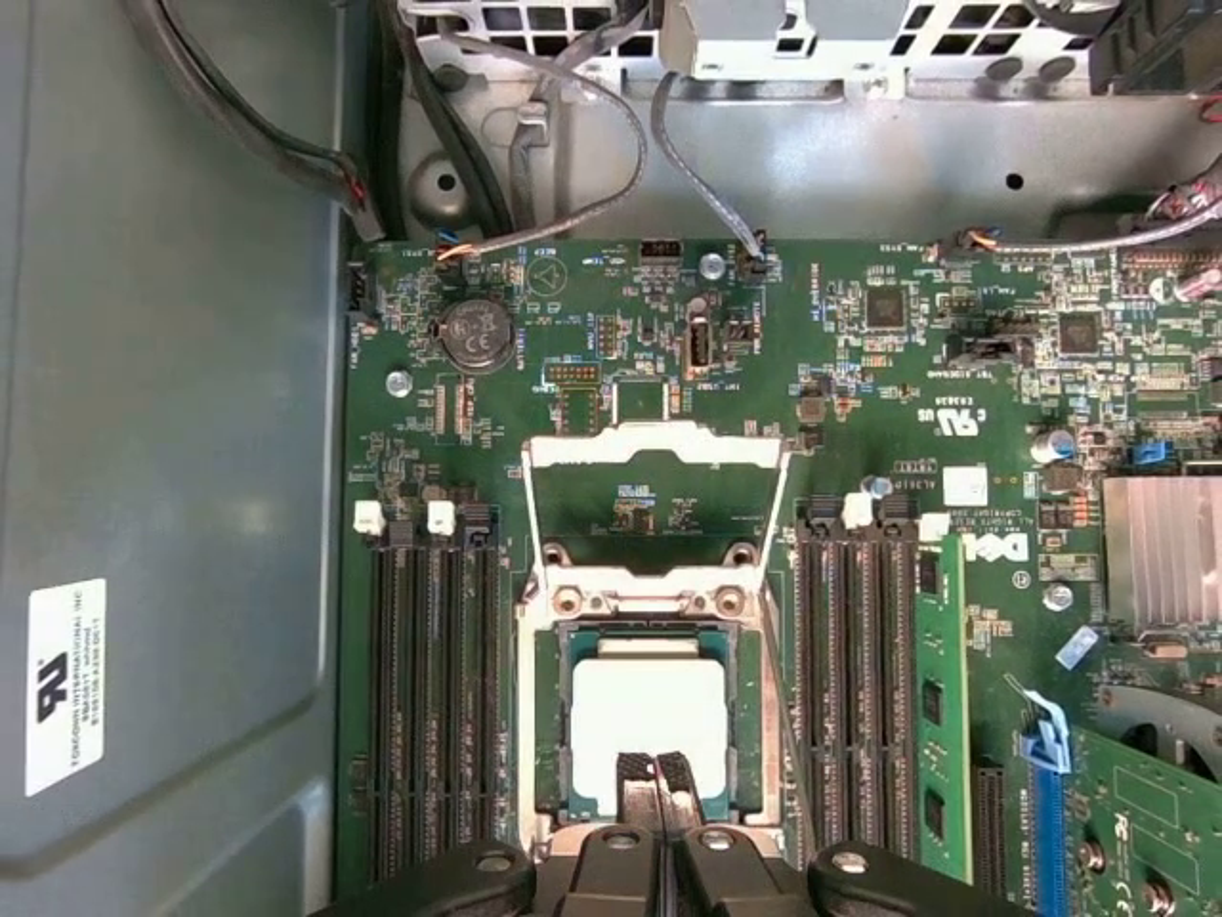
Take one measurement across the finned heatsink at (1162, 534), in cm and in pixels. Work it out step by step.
Actual span: about 4.2 cm
Endpoints: (1162, 476), (1162, 625)
Span in pixels = 625 - 476 = 149 px
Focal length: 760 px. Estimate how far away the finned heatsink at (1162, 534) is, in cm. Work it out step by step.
Depth = focal length * actual span / span in pixels = 760 * 4.2 / 149 = 21.4 cm
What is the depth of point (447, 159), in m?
0.247
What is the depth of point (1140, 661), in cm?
21.8
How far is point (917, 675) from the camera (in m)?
0.213
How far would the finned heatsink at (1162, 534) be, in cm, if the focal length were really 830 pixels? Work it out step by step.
Depth = focal length * actual span / span in pixels = 830 * 4.2 / 149 = 23.4 cm
